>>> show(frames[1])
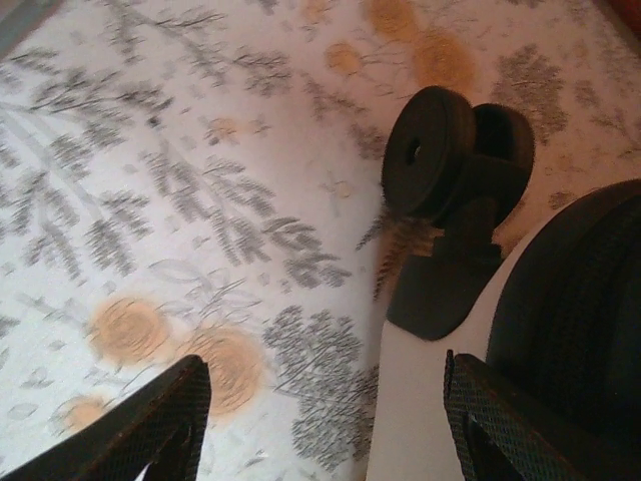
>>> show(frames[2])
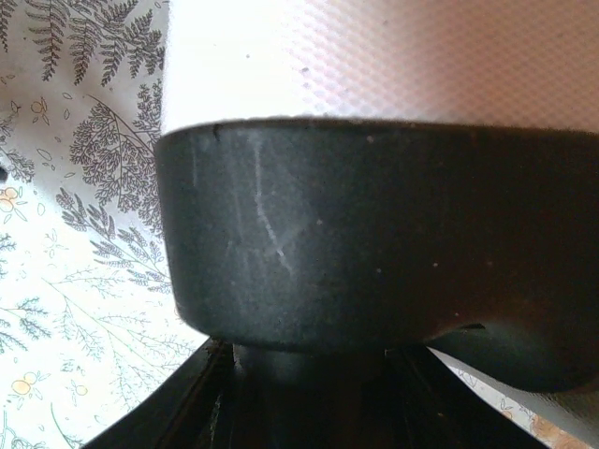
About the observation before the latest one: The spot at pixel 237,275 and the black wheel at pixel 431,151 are 99 mm apart.
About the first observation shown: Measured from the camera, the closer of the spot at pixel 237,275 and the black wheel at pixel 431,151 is the black wheel at pixel 431,151.
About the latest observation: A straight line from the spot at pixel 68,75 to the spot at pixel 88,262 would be 131 mm long.
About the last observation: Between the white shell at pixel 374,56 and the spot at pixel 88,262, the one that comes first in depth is the white shell at pixel 374,56.
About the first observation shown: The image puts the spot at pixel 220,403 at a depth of 176 mm.
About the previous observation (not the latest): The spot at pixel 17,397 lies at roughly 154 mm from the camera.
